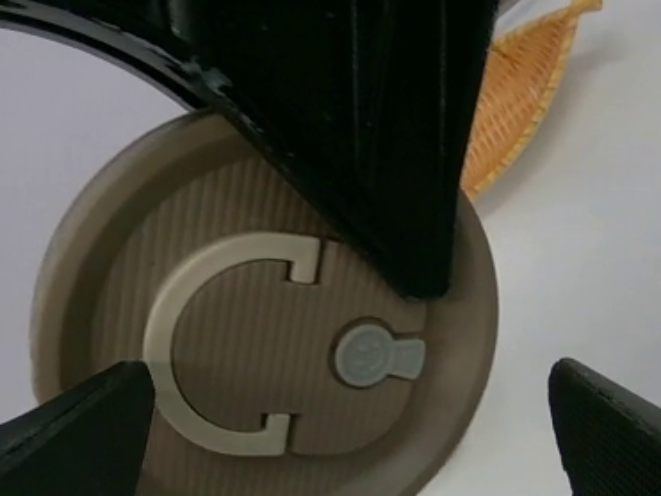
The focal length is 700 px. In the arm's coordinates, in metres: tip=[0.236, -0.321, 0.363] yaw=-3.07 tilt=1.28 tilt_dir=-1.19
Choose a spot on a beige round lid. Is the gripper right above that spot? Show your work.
Beige round lid: pixel (318, 395)
Spot straight below the gripper: (491, 398)
Error right in the image ~ -0.022 m
Error up in the image ~ 0.000 m
Image right, in the arm's axes = (cos(yaw), sin(yaw)) = (cos(-3.07), sin(-3.07)) = (-0.997, -0.072)
Image up, in the arm's axes = (-sin(yaw), cos(yaw)) = (0.072, -0.997)
Move = error right * image right + error up * image up = -0.022 * (-0.997, -0.072) + 0.000 * (0.072, -0.997) = (0.022, 0.002) m
New position = tip + move = (0.236, -0.321) + (0.022, 0.002) = (0.258, -0.319) m
Distance to move = sqrt(0.022**2 + 0.002**2) = 0.022 m
Lined up (within 0.02 m)? 0.022 >= 0.02, so no
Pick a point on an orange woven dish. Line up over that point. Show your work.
Orange woven dish: pixel (528, 59)
Spot straight below the gripper: (491, 398)
Error right in the image ~ -0.124 m, ignoring height (the point only appears right of the landing spot because of the viewpoint)
Error up in the image ~ 0.281 m
Image right, in the arm's axes = (cos(yaw), sin(yaw)) = (cos(-3.07), sin(-3.07)) = (-0.997, -0.072)
Image up, in the arm's axes = (-sin(yaw), cos(yaw)) = (0.072, -0.997)
Move = error right * image right + error up * image up = -0.124 * (-0.997, -0.072) + 0.281 * (0.072, -0.997) = (0.144, -0.271) m
New position = tip + move = (0.236, -0.321) + (0.144, -0.271) = (0.380, -0.592) m
Distance to move = sqrt(0.144**2 + (-0.271)**2) = 0.307 m
Already lined up (within 0.02 m)? 0.307 >= 0.02, so no
